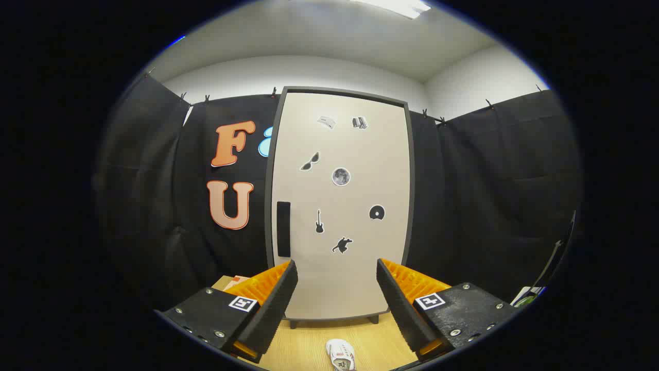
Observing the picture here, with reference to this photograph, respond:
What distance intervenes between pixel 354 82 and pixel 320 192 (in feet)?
4.612

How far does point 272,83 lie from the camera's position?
1019 millimetres

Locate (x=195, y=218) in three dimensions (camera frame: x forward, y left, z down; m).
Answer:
(0.770, 0.852, 0.183)

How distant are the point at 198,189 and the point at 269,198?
81.6cm

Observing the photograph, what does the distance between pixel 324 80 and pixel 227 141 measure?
963 mm

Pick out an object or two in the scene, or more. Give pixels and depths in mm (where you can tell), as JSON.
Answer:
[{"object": "white shoe", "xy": [341, 354]}, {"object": "tall shoe cabinet", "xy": [340, 206], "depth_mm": 371}, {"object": "wooden floor", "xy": [309, 342]}, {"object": "dark vertical handle", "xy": [283, 229], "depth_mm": 334}]

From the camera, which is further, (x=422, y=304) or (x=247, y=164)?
(x=247, y=164)

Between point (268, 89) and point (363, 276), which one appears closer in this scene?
point (363, 276)

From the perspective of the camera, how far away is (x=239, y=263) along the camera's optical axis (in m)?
0.819

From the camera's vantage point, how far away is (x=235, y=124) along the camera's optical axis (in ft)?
2.742

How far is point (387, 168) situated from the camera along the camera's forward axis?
392 mm

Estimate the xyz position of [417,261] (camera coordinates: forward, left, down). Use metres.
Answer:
(1.065, -0.628, 0.599)

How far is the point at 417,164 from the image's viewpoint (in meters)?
1.088

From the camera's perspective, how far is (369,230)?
381mm

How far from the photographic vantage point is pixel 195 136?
773 mm

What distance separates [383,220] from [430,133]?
115.7cm

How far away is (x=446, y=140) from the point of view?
1.064 m

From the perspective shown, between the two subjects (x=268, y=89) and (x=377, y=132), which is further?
(x=268, y=89)
